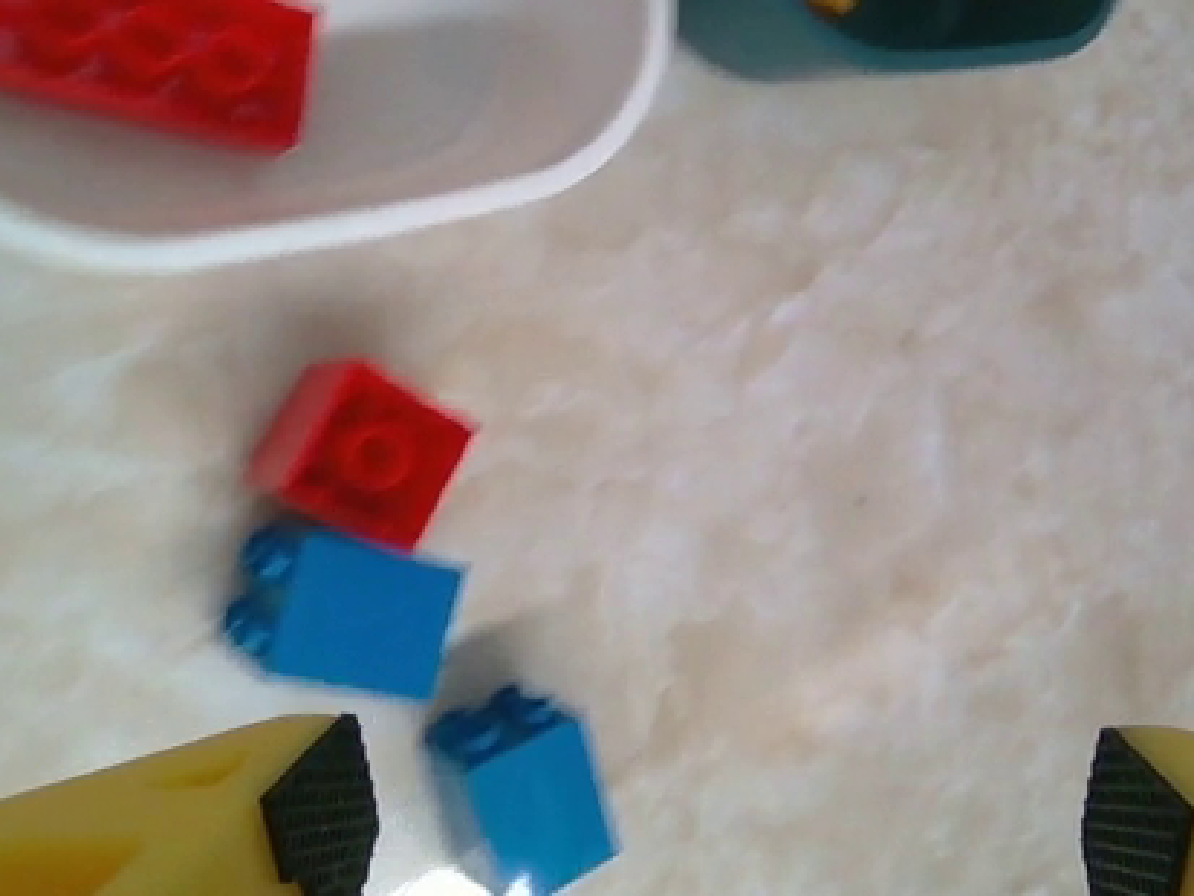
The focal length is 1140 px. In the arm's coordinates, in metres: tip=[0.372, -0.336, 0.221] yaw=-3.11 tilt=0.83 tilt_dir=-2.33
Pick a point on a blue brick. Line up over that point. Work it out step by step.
Blue brick: at (339, 611)
Going straight down, the gripper lands at: (176, 575)
Offset right in the picture: about 0.026 m
Offset up in the picture: about -0.006 m
Picture right, in the arm's axes = (cos(yaw), sin(yaw)) = (cos(-3.11), sin(-3.11)) = (-1.000, -0.032)
Picture up, in the arm's axes = (-sin(yaw), cos(yaw)) = (0.032, -1.000)
Move = offset right * picture right + offset up * picture up = 0.026 * (-1.000, -0.032) + (-0.006) * (0.032, -1.000) = (-0.026, 0.005) m
Target = tip + move = (0.372, -0.336) + (-0.026, 0.005) = (0.346, -0.331) m
Length of the move = sqrt((-0.026)^2 + 0.005^2) = 0.026 m
Lined up to begin with (within 0.02 m)? 0.026 >= 0.02, so no
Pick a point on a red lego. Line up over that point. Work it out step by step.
Red lego: at (93, 27)
Going straight down, the gripper lands at: (176, 575)
Offset right in the picture: about -0.026 m
Offset up in the picture: about 0.114 m
Picture right, in the arm's axes = (cos(yaw), sin(yaw)) = (cos(-3.11), sin(-3.11)) = (-1.000, -0.032)
Picture up, in the arm's axes = (-sin(yaw), cos(yaw)) = (0.032, -1.000)
Move = offset right * picture right + offset up * picture up = -0.026 * (-1.000, -0.032) + 0.114 * (0.032, -1.000) = (0.030, -0.113) m
Target = tip + move = (0.372, -0.336) + (0.030, -0.113) = (0.402, -0.449) m
Length of the move = sqrt(0.030^2 + (-0.113)^2) = 0.117 m
Lined up to begin with (within 0.02 m)? 0.117 >= 0.02, so no
